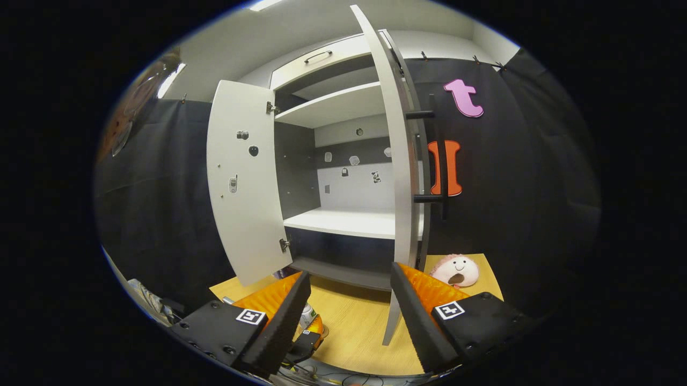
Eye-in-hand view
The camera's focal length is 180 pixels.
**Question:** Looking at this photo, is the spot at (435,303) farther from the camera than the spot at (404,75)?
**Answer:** no

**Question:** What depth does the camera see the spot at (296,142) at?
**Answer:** I'd say 708 mm.

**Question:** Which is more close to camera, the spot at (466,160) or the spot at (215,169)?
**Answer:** the spot at (215,169)

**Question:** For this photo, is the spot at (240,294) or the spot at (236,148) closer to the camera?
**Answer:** The spot at (236,148) is in front.

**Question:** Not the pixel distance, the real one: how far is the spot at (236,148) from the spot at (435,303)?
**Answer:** Just about 605 mm.

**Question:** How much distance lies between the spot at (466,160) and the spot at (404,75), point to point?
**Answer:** Around 639 mm, point to point.

